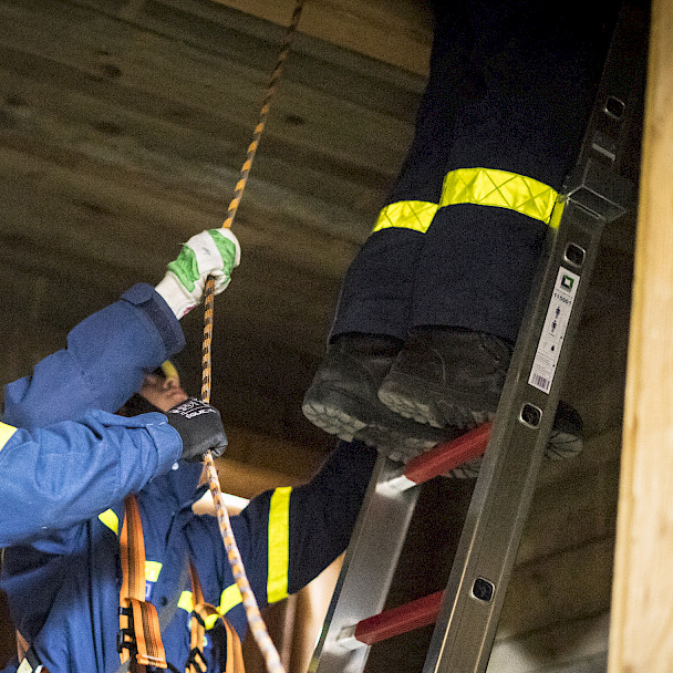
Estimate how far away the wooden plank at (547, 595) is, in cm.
307.8
